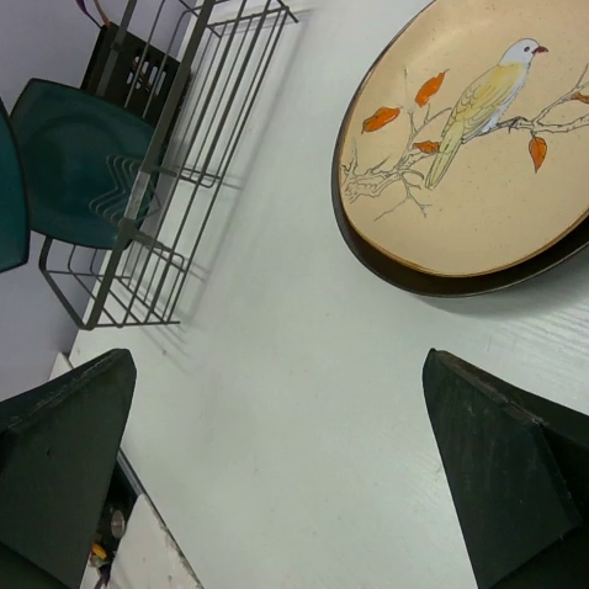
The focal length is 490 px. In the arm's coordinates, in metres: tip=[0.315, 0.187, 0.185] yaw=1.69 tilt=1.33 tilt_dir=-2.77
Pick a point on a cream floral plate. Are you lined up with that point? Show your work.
Cream floral plate: pixel (495, 146)
Where the gripper would land, going straight down: (518, 412)
Gap right in the picture ≈ 0.022 m (measured in the arm's xy plane; from this camera angle, the point appears left of the landing spot)
Gap up in the picture ≈ 0.152 m
Picture right, in the arm's axes = (cos(yaw), sin(yaw)) = (cos(1.69), sin(1.69)) = (-0.119, 0.993)
Picture up, in the arm's axes = (-sin(yaw), cos(yaw)) = (-0.993, -0.119)
Move = gap right × picture right + gap up × picture up = 0.022 × (-0.119, 0.993) + 0.152 × (-0.993, -0.119) = (-0.154, 0.004) m
Target = tip + move = (0.315, 0.187) + (-0.154, 0.004) = (0.161, 0.191) m
Distance to move = √((-0.154)² + 0.004²) = 0.154 m
Lined up (within 0.02 m)? 0.154 ≥ 0.02, so no
